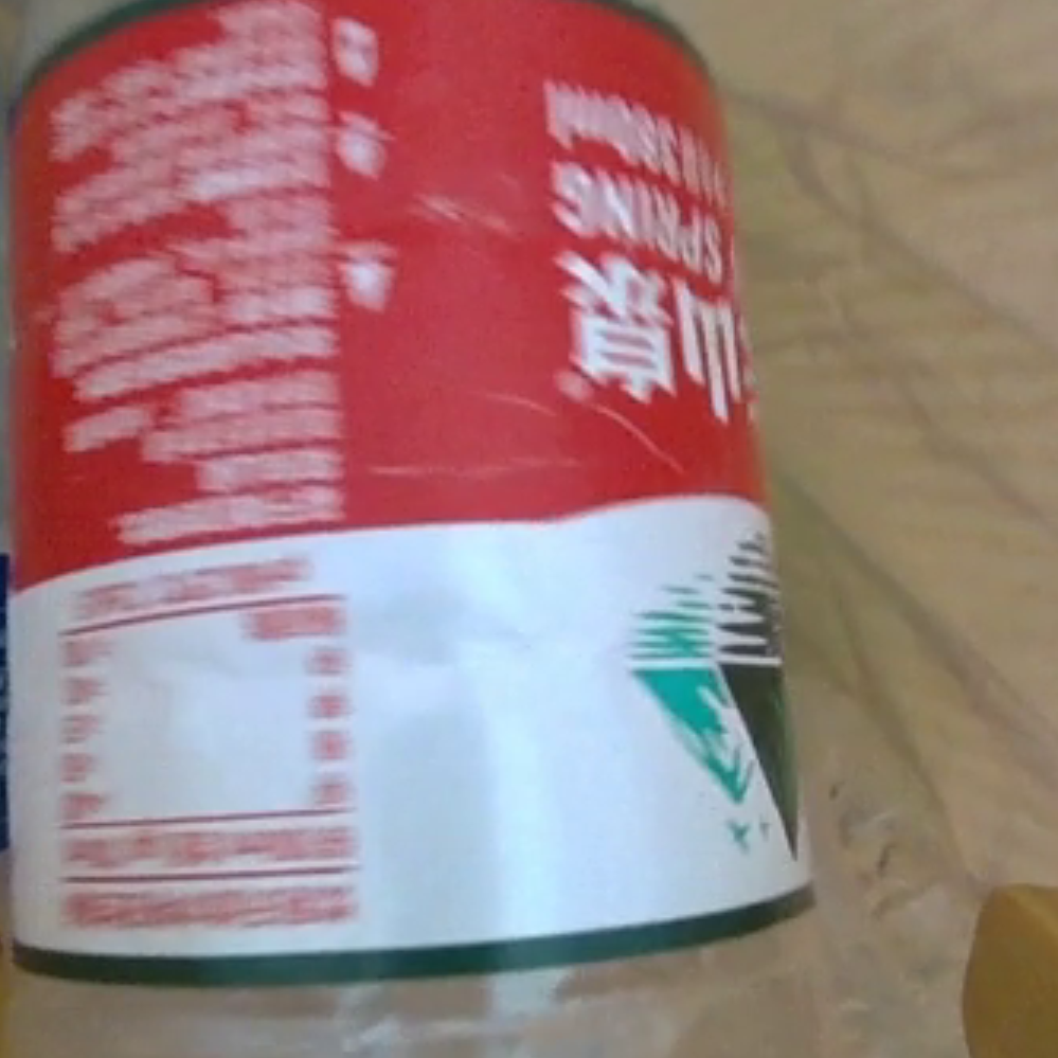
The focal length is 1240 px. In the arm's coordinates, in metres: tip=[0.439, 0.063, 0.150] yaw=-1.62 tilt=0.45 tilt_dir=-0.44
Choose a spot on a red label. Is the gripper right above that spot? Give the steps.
Red label: pixel (376, 233)
Spot straight below the gripper: (477, 949)
Gap right in the picture ≈ -0.008 m
Gap up in the picture ≈ 0.053 m
Picture right, in the arm's axes = (cos(yaw), sin(yaw)) = (cos(-1.62), sin(-1.62)) = (-0.049, -0.999)
Picture up, in the arm's axes = (-sin(yaw), cos(yaw)) = (0.999, -0.049)
Move = gap right * picture right + gap up * picture up = -0.008 * (-0.049, -0.999) + 0.053 * (0.999, -0.049) = (0.053, 0.005) m
New position = tip + move = (0.439, 0.063) + (0.053, 0.005) = (0.492, 0.068) m
Length of the move = sqrt(0.053^2 + 0.005^2) = 0.053 m
Lined up (within 0.02 m)? 0.053 >= 0.02, so no
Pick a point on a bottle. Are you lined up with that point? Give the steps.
Bottle: pixel (411, 840)
Spot straight below the gripper: (477, 949)
Gap right in the picture ≈ -0.007 m
Gap up in the picture ≈ 0.013 m
Picture right, in the arm's axes = (cos(yaw), sin(yaw)) = (cos(-1.62), sin(-1.62)) = (-0.049, -0.999)
Picture up, in the arm's axes = (-sin(yaw), cos(yaw)) = (0.999, -0.049)
Move = gap right * picture right + gap up * picture up = -0.007 * (-0.049, -0.999) + 0.013 * (0.999, -0.049) = (0.013, 0.006) m
New position = tip + move = (0.439, 0.063) + (0.013, 0.006) = (0.452, 0.069) m
Length of the move = sqrt(0.013^2 + 0.006^2) = 0.014 m
Lined up (within 0.02 m)? 0.014 < 0.02, so yes
